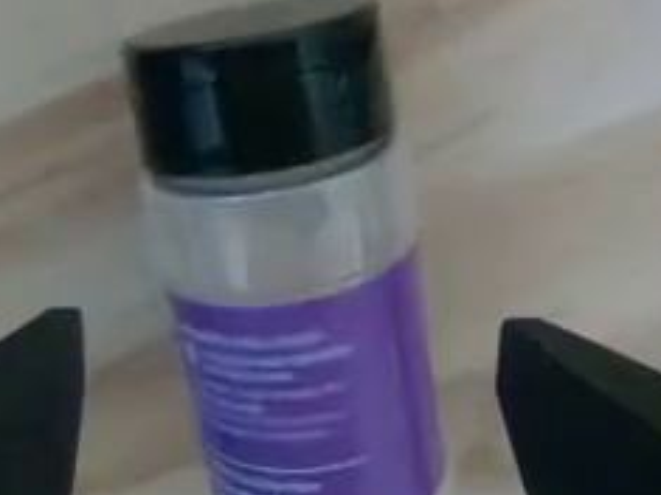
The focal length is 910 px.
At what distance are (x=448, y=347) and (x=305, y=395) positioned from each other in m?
0.06

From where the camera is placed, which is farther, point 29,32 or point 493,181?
point 493,181

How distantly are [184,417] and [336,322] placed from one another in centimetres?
6.9

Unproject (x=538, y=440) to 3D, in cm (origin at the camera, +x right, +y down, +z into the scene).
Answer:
(2.1, 2.0, 10.1)

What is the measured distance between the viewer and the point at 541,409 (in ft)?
0.33

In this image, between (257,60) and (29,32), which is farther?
(29,32)

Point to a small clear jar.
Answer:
[285,338]

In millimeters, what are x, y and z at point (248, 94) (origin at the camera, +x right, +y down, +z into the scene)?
(-13, -24, 139)

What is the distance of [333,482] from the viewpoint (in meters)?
0.17

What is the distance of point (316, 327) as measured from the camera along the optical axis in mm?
154

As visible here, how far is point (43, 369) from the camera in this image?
8.7 centimetres

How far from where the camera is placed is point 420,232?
0.647 ft

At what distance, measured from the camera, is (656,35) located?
18.6 centimetres

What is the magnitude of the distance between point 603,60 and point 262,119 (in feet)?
0.27

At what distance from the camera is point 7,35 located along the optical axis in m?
0.17

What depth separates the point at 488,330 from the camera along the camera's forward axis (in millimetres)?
208

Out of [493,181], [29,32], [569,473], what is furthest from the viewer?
[493,181]

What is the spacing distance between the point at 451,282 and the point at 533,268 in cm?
1.8
